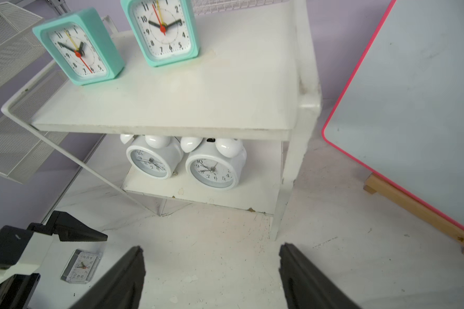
Input: Which side of the round white twin-bell alarm clock located at <154, 153> is the inner side, facing the mint green square clock located at <74, 36>, in the image, left or right?
a: right b: left
Output: b
Input: If the photo is cropped starting at the lower edge, would the mint green square clock located at <74, 36> be removed before the round white twin-bell alarm clock located at <154, 153>?
a: no b: yes
Output: a
Input: Which direction, right or left, do you sweep the round white twin-bell alarm clock located at <154, 153> to get it closer to the gripper, as the camera sees it?
a: right b: left
Output: a
Input: Seen through the front of a slide of this image, which side holds the mint green square clock located at <74, 36>, left or right?
a: left b: right
Output: a
